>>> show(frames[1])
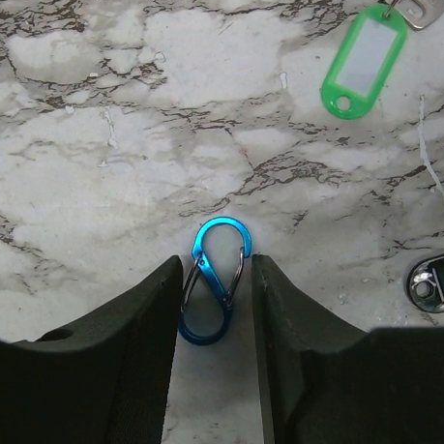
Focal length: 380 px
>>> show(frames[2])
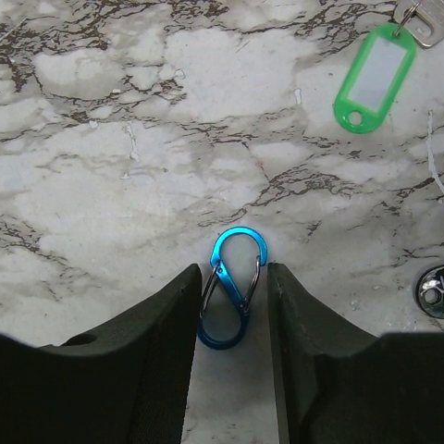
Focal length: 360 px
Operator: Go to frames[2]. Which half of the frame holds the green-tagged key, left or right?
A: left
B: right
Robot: B
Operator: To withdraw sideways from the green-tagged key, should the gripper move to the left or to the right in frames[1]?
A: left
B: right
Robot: A
